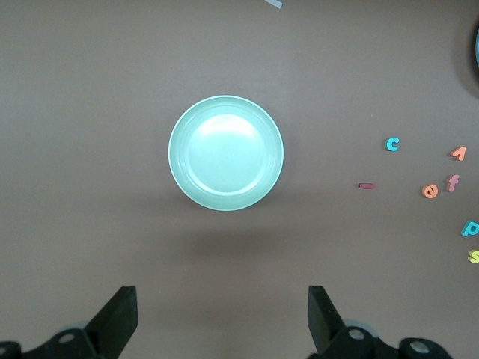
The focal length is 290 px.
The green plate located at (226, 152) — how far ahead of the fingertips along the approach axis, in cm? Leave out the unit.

36.1

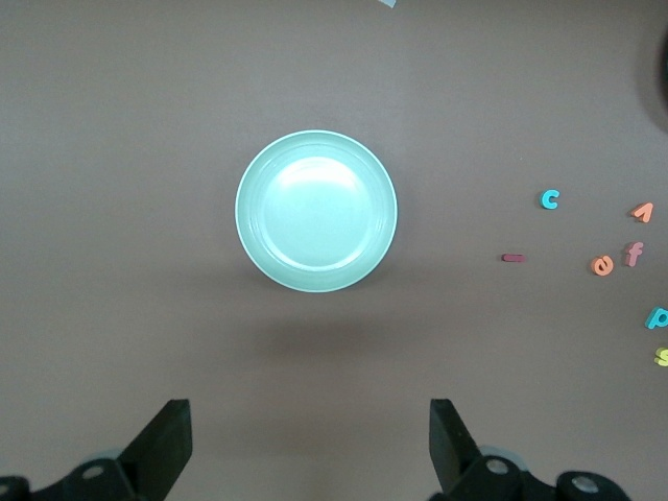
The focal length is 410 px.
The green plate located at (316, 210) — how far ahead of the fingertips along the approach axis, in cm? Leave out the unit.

35.8

